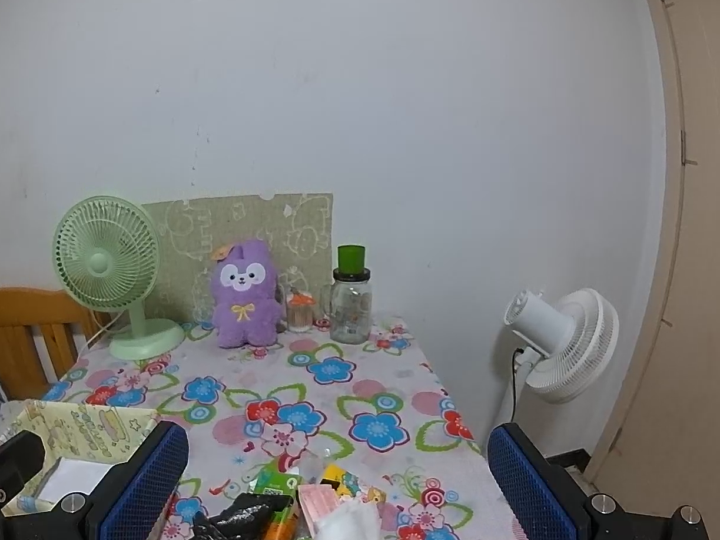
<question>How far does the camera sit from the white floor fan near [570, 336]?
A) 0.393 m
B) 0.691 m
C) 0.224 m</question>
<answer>B</answer>
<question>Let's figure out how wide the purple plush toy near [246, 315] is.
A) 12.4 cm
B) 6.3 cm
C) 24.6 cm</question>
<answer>A</answer>
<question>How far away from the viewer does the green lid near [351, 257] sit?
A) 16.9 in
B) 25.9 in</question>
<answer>B</answer>
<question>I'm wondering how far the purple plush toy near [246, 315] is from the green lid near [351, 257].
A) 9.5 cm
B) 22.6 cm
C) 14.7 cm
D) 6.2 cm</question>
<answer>B</answer>
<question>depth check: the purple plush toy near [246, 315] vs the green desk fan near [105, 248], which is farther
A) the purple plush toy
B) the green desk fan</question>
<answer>A</answer>
